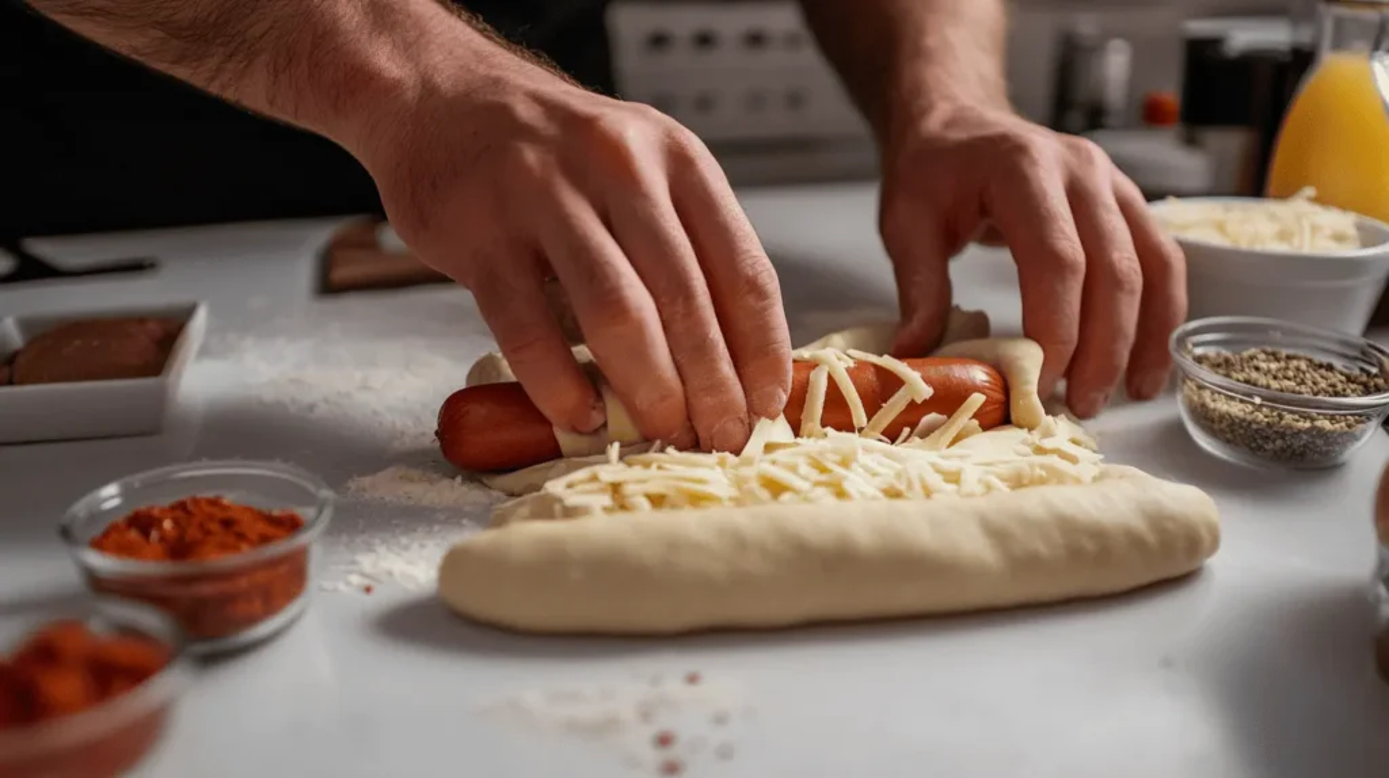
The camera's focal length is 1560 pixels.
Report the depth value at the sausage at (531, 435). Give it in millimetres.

The depth is 460 millimetres.

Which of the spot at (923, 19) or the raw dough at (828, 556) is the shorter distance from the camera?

The raw dough at (828, 556) is in front.

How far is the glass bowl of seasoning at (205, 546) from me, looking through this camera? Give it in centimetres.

Somewhere near 38.2 centimetres.

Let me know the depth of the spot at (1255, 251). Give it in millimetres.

545 millimetres, roughly.

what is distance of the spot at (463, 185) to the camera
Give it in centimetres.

Looks like 44.2 centimetres.

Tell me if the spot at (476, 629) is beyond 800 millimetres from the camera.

Nope.

